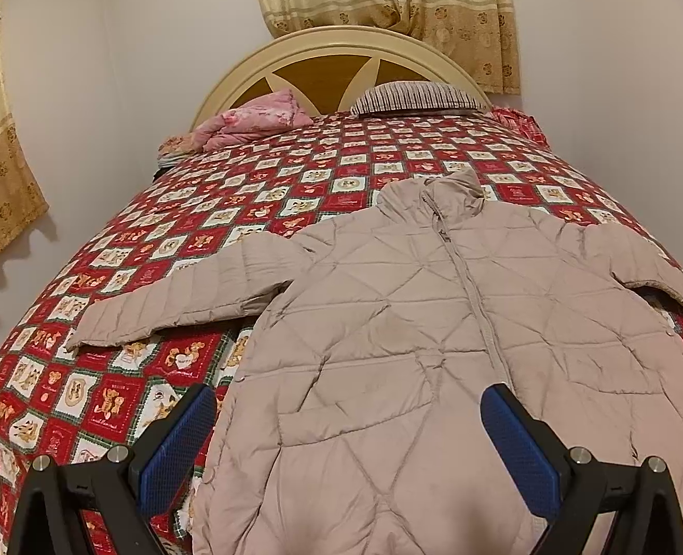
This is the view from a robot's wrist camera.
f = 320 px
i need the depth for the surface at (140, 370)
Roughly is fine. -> The depth is 36 centimetres.
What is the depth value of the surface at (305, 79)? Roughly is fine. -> That's 162 centimetres.
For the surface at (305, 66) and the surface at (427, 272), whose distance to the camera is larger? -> The surface at (305, 66).
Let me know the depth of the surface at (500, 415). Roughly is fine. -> It's about 9 centimetres away.
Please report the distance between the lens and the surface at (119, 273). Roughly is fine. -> 60 centimetres.
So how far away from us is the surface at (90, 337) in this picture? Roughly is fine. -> The surface at (90, 337) sits about 39 centimetres away.
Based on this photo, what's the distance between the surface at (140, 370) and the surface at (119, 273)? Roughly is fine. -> The distance is about 36 centimetres.
